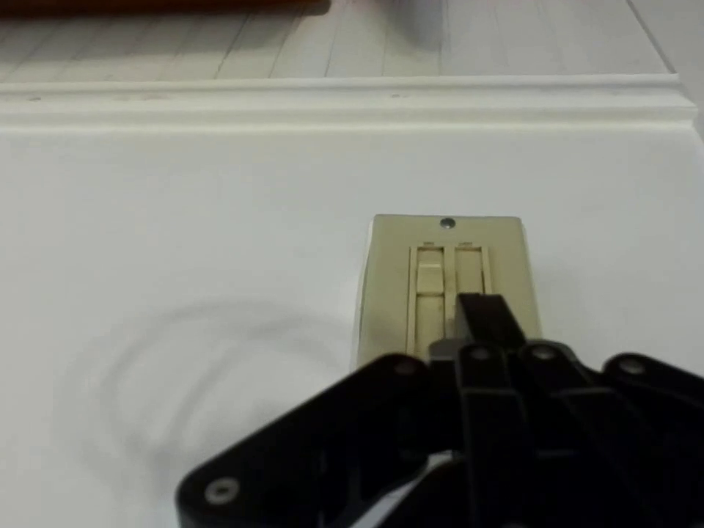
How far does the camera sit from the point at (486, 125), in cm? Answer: 35.9
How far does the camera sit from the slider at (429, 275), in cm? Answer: 20.9
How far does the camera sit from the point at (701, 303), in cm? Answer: 24.6
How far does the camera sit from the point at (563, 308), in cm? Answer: 25.2
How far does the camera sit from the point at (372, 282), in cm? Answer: 21.3
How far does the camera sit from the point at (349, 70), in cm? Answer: 41.1
